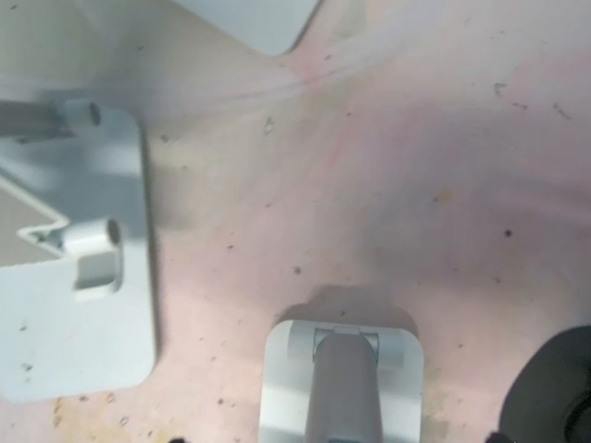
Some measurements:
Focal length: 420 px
What depth does the camera see pixel (549, 255) at?
(A) 18.1 centimetres
(B) 10.4 centimetres
A
Pixel (495, 366) — depth?
(A) 12.7 centimetres
(B) 35.0 centimetres
(C) 24.9 centimetres
(D) 17.8 centimetres
D
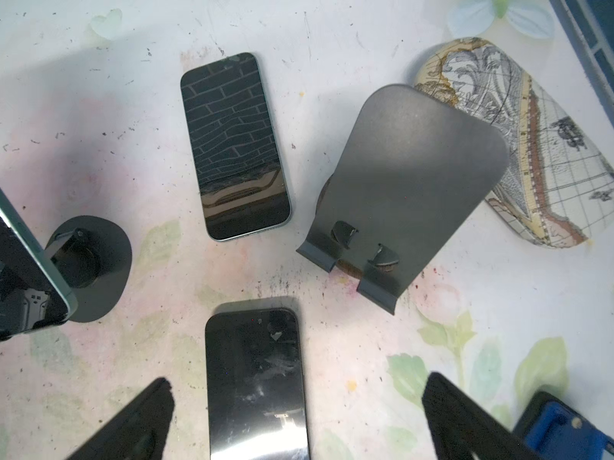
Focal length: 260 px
What depth does the camera see pixel (269, 421) at?
(A) 8.5 centimetres
(B) 18.2 centimetres
B
Pixel (593, 137) — depth?
(A) 11.2 centimetres
(B) 21.7 centimetres
B
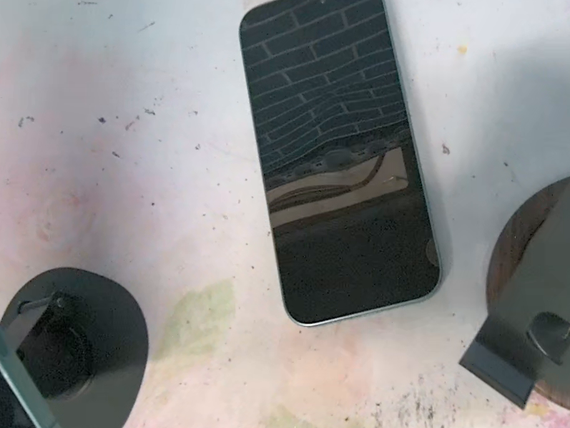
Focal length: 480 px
What depth does the camera see pixel (258, 258) at?
(A) 23.2 centimetres
(B) 5.2 centimetres
(C) 11.0 centimetres
A
Pixel (153, 6) — depth?
(A) 47.6 centimetres
(B) 28.8 centimetres
B
